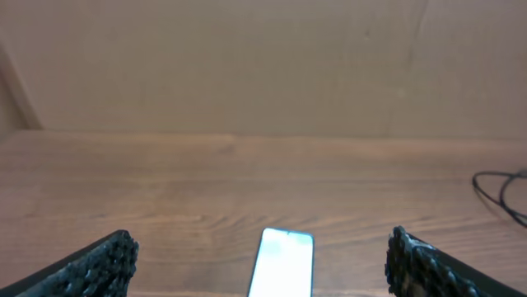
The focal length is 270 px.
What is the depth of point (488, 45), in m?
0.538
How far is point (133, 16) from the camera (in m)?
0.500
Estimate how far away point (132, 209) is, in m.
0.432
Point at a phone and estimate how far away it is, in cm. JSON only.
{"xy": [282, 275], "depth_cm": 33.7}
